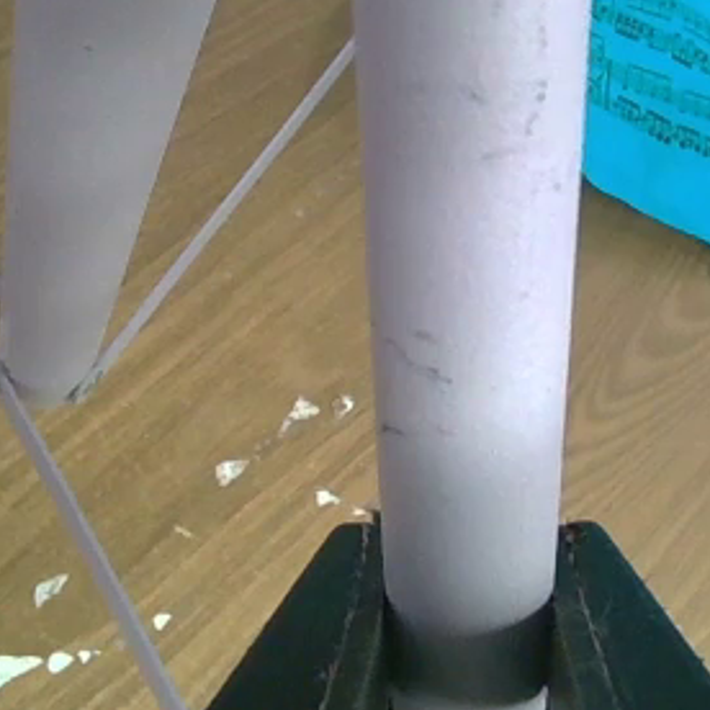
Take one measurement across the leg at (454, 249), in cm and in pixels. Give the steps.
Actual size ~ 1.3 cm
Edges: (370, 244), (572, 257)
Size in the image = sqrt((572 - 370)**2 + (257 - 244)**2) = 202 px
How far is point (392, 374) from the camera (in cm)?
6.9
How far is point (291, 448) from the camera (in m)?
0.27
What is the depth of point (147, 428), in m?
0.25
